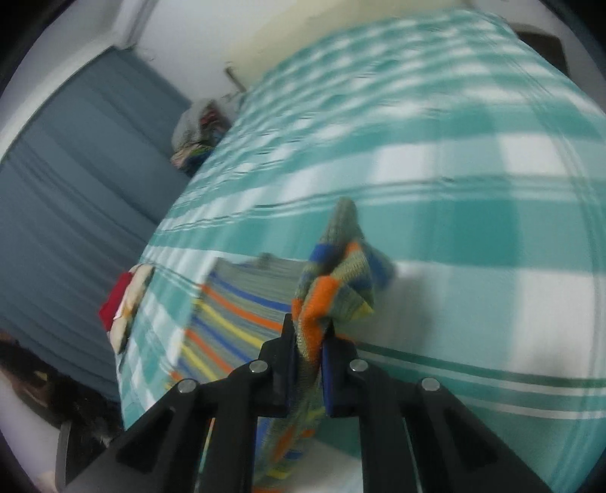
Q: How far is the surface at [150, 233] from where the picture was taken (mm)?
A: About 1665 millimetres.
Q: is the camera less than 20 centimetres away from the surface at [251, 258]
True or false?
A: False
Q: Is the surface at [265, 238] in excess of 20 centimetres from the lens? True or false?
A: True
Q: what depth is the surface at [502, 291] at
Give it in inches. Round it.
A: Roughly 5 inches from the viewpoint.
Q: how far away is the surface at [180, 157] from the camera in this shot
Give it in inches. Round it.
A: The depth is 68 inches.
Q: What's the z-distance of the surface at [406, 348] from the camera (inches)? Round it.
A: It's about 6 inches away.
